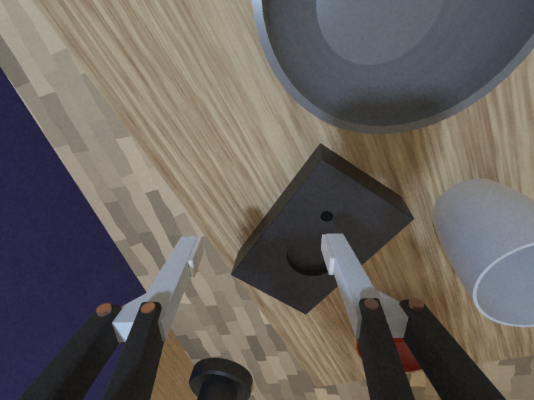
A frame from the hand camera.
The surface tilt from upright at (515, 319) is 0 degrees.
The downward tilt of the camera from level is 59 degrees.
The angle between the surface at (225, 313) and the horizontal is 0 degrees.
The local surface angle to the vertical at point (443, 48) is 43 degrees.
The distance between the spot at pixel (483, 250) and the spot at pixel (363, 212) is 3 inches.
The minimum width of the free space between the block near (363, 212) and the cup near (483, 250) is 1 inch.
